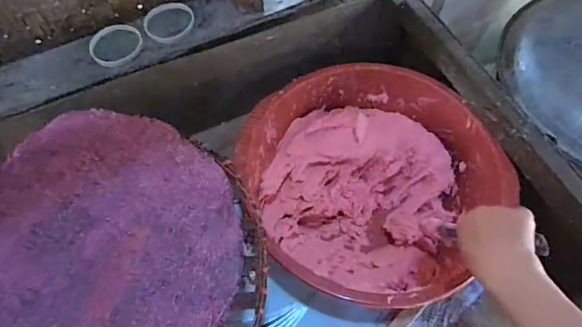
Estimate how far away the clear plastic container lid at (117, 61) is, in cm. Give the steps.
Edges: (89, 45), (142, 45)
True span ≈ 9.4 cm
Span in the image = 142 - 89 = 53 px
Focal length ≈ 420 px
Depth = focal length × true span / span in the image = 420 × 9.4 / 53 = 74.5 cm
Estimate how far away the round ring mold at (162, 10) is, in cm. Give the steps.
Edges: (143, 23), (194, 23)
True span ≈ 9.2 cm
Span in the image = 194 - 143 = 51 px
Depth = focal length × true span / span in the image = 420 × 9.2 / 51 = 75.8 cm
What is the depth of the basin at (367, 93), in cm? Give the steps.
Edges: (240, 181), (519, 181)
True span ≈ 43.1 cm
Span in the image = 519 - 240 = 279 px
Depth = focal length × true span / span in the image = 420 × 43.1 / 279 = 64.9 cm
